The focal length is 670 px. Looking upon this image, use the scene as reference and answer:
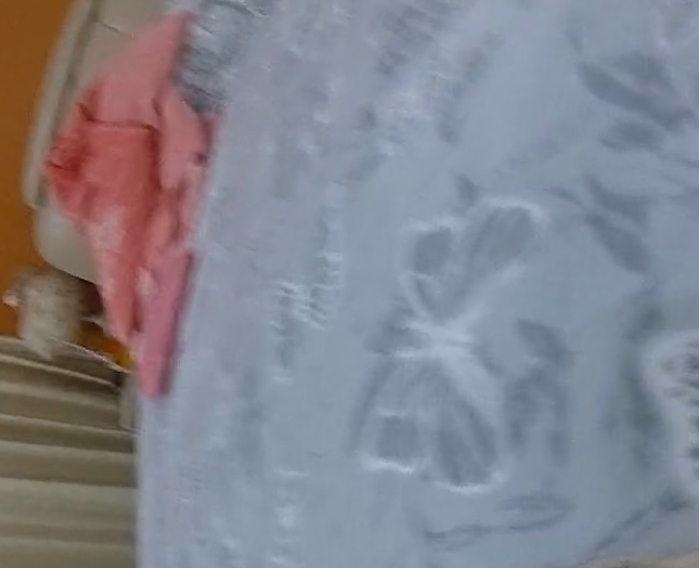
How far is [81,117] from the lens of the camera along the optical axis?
154.2 centimetres

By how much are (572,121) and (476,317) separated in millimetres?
74

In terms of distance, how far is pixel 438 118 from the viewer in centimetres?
30.9

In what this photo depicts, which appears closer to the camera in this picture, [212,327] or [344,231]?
[344,231]

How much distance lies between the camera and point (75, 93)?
1.66m

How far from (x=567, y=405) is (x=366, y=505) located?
0.414 ft

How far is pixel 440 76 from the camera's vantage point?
0.33 meters

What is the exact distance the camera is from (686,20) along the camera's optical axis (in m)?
0.17

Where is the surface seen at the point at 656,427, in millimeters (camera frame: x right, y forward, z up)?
(70, 141, -32)

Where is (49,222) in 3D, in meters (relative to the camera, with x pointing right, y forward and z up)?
(-0.907, 1.872, 0.230)

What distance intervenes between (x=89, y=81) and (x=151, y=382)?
38.74 inches

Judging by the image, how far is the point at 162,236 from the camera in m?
1.29

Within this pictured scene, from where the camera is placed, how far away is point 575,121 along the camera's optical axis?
0.21 meters

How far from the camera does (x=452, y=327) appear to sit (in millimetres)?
240

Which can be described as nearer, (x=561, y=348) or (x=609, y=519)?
(x=609, y=519)

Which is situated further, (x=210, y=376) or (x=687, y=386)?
(x=210, y=376)

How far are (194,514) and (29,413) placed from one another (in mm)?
1799

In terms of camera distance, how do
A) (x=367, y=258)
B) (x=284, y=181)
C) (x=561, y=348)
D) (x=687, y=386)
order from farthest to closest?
(x=284, y=181), (x=367, y=258), (x=561, y=348), (x=687, y=386)

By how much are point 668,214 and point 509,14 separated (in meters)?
0.16

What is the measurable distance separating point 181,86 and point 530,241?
126.2cm

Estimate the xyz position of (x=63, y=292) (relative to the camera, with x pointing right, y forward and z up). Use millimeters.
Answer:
(-982, 2152, 31)

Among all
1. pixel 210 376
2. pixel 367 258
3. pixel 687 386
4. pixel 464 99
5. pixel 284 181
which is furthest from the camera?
pixel 210 376

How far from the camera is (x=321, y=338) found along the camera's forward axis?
1.218 ft
